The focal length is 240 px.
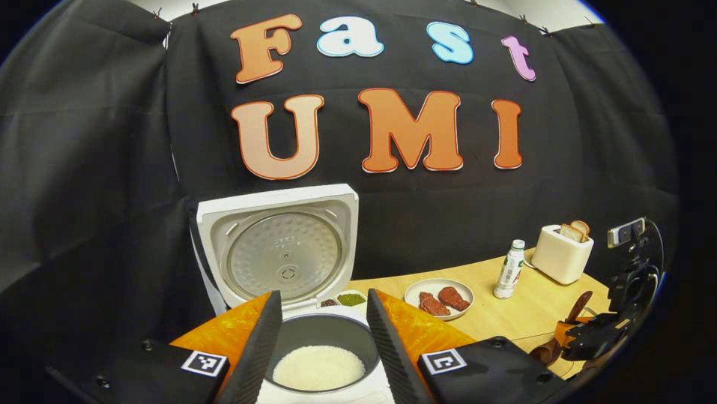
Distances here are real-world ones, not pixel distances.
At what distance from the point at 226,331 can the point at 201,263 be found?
3.503ft

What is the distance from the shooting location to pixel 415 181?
0.792 m

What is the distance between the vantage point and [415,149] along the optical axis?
766 millimetres

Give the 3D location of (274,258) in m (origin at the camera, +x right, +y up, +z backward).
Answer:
(-0.132, -0.103, -0.355)

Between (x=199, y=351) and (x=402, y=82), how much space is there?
0.872 meters

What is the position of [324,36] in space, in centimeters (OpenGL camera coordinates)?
(-9.3, 68.2, -66.8)

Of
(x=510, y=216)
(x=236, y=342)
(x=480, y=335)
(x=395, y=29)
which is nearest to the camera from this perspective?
(x=236, y=342)

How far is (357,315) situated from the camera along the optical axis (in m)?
0.411

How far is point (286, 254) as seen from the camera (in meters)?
0.362

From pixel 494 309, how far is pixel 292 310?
55.3 centimetres

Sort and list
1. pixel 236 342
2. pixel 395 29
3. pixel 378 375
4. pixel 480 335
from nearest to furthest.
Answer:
pixel 236 342 → pixel 378 375 → pixel 480 335 → pixel 395 29

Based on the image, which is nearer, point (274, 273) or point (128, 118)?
point (274, 273)

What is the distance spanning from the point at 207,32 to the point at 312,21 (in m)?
0.463

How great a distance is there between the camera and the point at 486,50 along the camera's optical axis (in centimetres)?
68.9

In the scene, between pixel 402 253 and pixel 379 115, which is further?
pixel 402 253

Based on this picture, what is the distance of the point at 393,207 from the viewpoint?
0.812m

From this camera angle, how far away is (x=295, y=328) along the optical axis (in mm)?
401

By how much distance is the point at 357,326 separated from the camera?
38.2cm

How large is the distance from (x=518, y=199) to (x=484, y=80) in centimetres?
55.1

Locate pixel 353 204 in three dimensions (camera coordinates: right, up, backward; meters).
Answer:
(-0.008, -0.005, -0.367)

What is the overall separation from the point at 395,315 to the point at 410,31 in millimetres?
987

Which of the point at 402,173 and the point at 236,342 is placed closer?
the point at 236,342

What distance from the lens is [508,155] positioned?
0.807m
